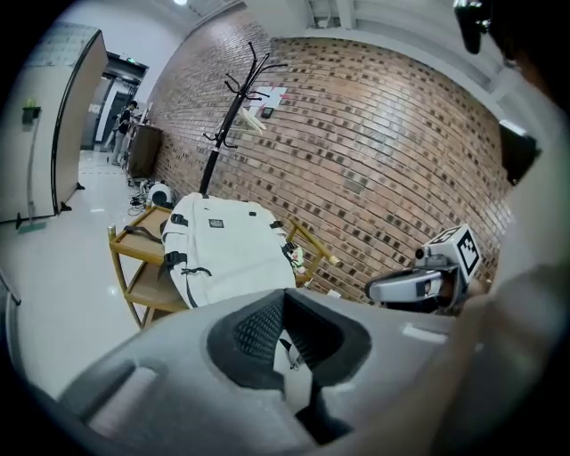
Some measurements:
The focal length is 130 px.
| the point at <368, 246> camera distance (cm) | 77 |
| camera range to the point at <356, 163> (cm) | 73 |
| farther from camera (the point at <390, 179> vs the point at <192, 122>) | point at <192, 122> |
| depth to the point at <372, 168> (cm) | 70 |
